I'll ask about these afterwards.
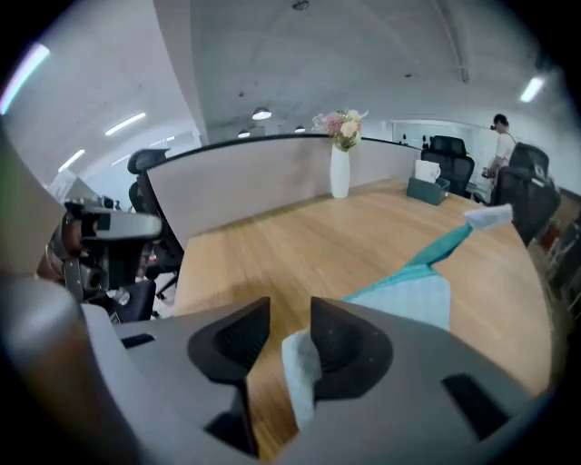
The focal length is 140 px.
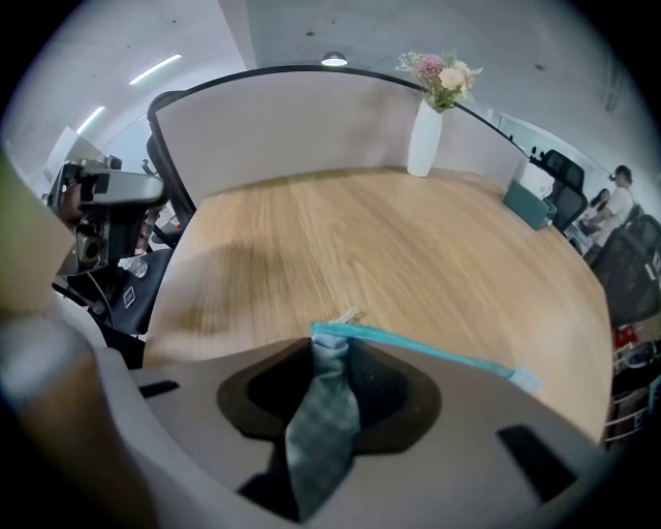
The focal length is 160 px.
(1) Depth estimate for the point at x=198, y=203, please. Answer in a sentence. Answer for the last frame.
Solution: Its depth is about 0.309 m.
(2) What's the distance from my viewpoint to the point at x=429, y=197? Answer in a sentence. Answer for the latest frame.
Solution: The point at x=429, y=197 sits about 0.276 m away.
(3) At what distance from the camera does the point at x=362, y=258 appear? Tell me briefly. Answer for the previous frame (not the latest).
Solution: Close to 0.228 m.
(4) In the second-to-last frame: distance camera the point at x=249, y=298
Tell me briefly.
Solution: Estimated at 0.187 m.
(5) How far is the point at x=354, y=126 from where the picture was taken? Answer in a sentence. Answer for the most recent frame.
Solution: It's roughly 0.303 m from the lens.
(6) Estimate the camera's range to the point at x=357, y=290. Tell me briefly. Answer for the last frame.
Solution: Approximately 0.143 m.
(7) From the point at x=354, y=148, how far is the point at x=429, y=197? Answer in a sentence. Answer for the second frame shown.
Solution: My estimate is 0.224 m.
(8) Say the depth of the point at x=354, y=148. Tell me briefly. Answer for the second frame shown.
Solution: 0.346 m from the camera.
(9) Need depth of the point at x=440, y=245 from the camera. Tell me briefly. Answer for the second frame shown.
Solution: Estimated at 0.182 m.
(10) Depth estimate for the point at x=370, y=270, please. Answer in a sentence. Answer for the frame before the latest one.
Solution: I'd estimate 0.201 m.
